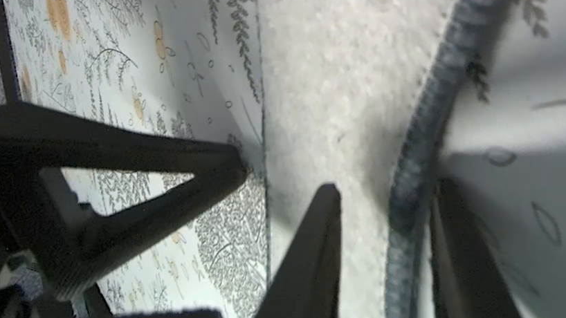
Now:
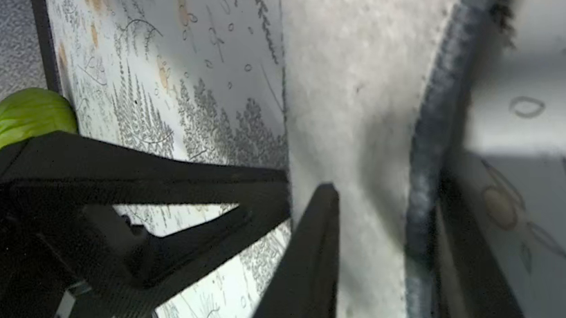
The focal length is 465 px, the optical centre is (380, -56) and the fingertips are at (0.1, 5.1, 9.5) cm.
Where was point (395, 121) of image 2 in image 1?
[374, 170]
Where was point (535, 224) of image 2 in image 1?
[508, 263]
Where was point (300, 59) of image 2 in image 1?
[282, 104]
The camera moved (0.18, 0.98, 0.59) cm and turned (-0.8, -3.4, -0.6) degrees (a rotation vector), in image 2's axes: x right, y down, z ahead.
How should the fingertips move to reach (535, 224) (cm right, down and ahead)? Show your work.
Same point in image 1: (508, 263)
Lens distortion: small, but non-square pixels can throw off triangulation
Depth by eye ≈ 8.0 cm
Right of the camera ≈ 2.7 cm
Down from the camera ≈ 4.5 cm
From the fingertips = (right, down, depth) − fingertips = (2.7, 4.5, 8.0) − (0.1, 5.1, 9.5) = (2.6, -0.6, -1.5) cm
Between the fingers? maybe
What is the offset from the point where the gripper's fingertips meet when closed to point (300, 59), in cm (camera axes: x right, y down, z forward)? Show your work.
Same point in image 1: (282, 104)
Lens distortion: small, but non-square pixels can throw off triangulation
Depth by eye ≈ 11.8 cm
Right of the camera ≈ -2.0 cm
Down from the camera ≈ 2.7 cm
From the fingertips = (right, down, depth) − fingertips = (-2.0, 2.7, 11.8) − (0.1, 5.1, 9.5) = (-2.1, -2.4, 2.3) cm
Between the fingers? no
